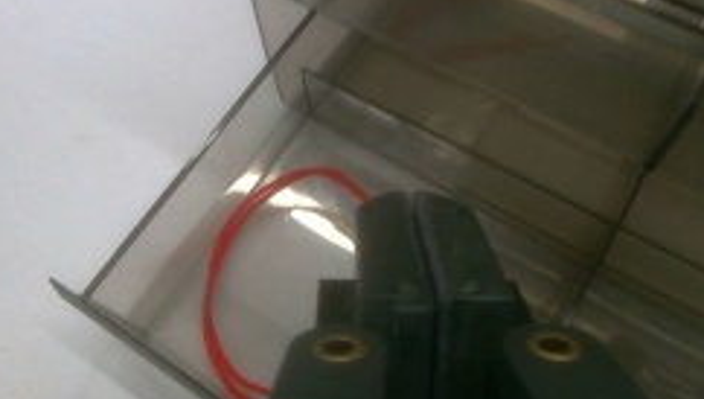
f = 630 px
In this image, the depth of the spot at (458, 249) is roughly 89 millimetres.
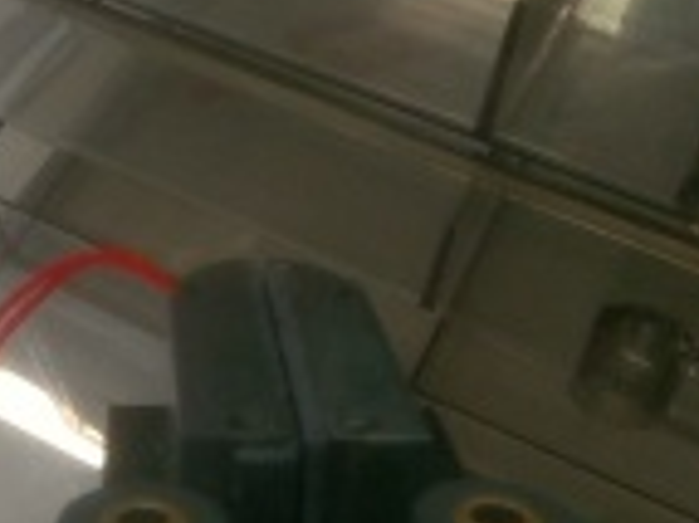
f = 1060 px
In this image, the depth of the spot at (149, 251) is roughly 182 millimetres.
